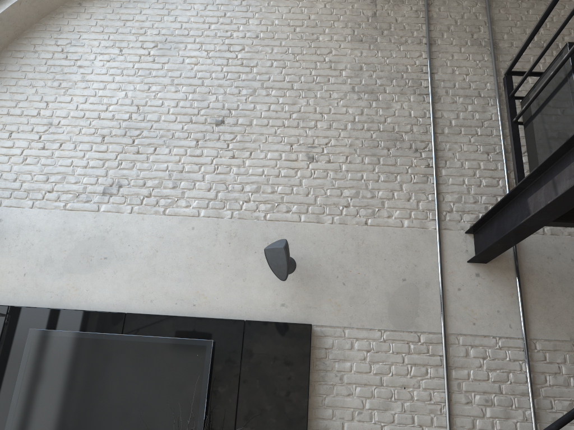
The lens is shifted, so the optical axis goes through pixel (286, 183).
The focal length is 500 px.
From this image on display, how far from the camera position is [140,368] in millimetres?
3408

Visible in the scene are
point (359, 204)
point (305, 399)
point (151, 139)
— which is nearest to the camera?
point (305, 399)

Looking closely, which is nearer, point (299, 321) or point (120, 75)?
point (299, 321)

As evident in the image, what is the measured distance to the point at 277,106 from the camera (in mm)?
4342

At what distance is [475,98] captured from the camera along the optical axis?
4.33m

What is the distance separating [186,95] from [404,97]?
6.32ft

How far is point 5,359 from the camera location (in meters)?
3.51

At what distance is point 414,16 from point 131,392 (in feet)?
13.0

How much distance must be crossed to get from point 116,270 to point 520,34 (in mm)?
4098

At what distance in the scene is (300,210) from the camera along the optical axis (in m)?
3.97

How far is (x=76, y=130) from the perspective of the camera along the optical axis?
4298 millimetres

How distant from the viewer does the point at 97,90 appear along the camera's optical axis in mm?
4457

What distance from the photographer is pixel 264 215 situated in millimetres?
3969

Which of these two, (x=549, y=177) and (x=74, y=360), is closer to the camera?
(x=549, y=177)

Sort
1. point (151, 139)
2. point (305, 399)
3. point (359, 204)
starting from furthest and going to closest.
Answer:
point (151, 139)
point (359, 204)
point (305, 399)

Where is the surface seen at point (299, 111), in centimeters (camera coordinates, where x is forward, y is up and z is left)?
(432, 62, -10)

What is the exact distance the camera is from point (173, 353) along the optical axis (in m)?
3.44

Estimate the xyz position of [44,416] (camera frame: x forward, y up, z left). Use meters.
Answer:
(3.31, -1.56, 1.62)

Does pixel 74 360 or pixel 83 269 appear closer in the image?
pixel 74 360

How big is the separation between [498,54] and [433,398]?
3003 millimetres

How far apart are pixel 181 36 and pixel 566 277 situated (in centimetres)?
385

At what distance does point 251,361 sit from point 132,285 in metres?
1.09

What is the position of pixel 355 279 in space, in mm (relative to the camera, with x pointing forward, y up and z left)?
(3756, -730, -516)
